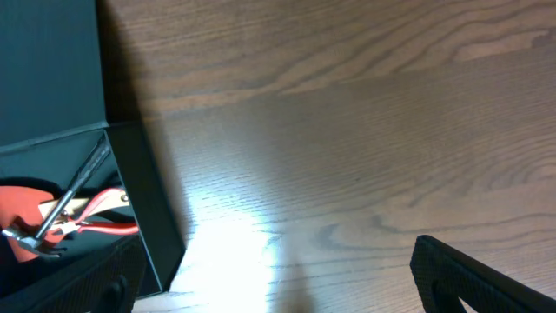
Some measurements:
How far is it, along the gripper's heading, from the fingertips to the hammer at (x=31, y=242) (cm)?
about 18.3 cm

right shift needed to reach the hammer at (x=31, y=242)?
no

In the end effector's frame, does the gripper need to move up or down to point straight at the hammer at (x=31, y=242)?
down

